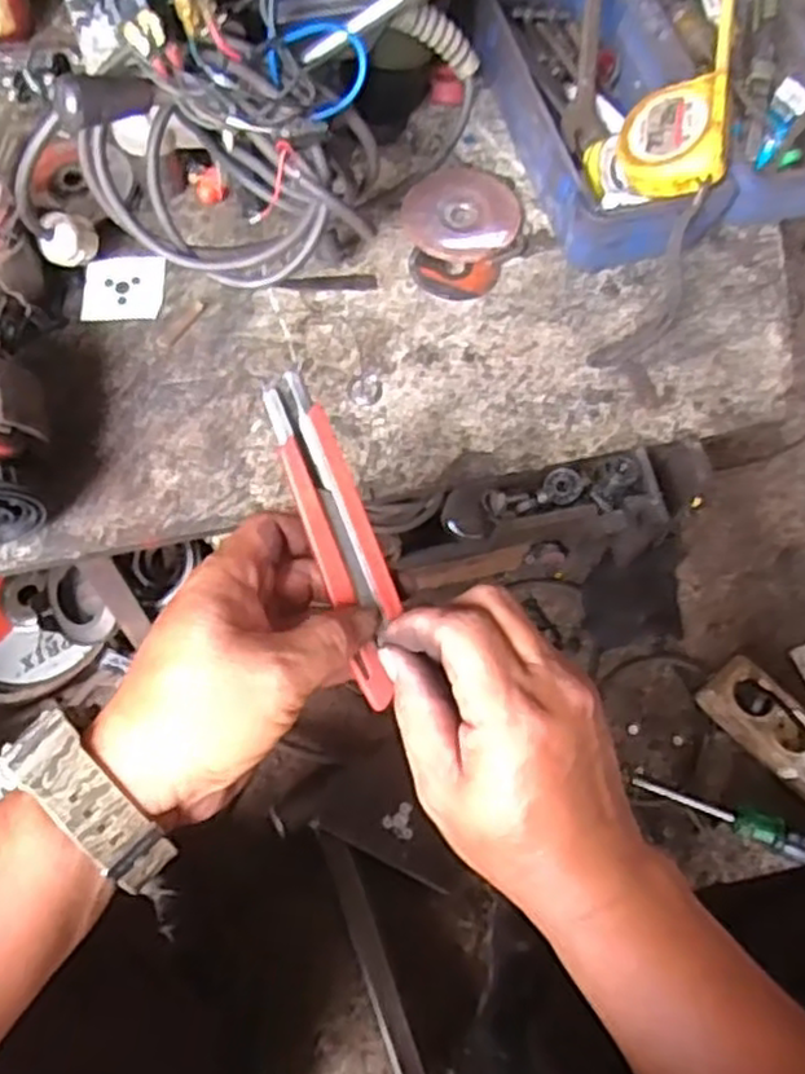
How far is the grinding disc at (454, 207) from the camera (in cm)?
68.8
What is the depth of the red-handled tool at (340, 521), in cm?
39.2
